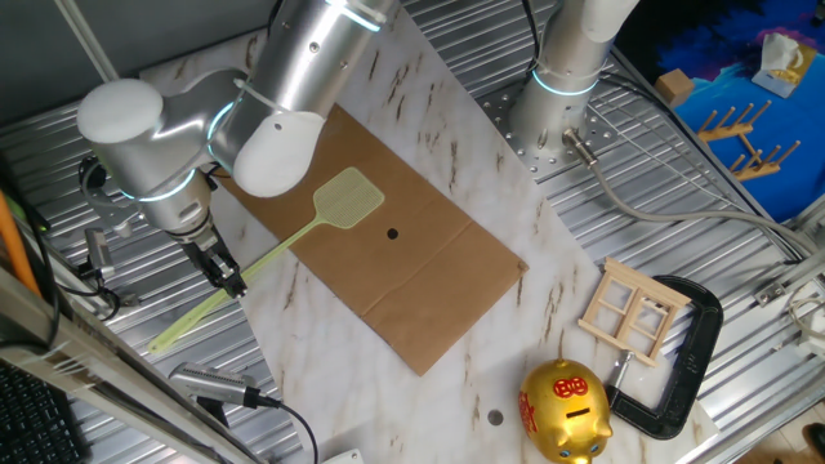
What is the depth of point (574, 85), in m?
1.057
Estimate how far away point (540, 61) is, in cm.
105.5
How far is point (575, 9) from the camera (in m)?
0.921
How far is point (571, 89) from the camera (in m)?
1.066
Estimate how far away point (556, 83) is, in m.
1.060
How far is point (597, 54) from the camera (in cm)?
100.0
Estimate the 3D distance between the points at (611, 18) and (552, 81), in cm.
16.3
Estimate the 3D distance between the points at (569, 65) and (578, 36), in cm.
6.3
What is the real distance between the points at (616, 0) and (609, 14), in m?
0.026
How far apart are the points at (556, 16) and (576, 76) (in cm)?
11.4
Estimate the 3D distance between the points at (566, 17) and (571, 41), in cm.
4.2
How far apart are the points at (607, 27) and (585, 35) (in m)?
0.035
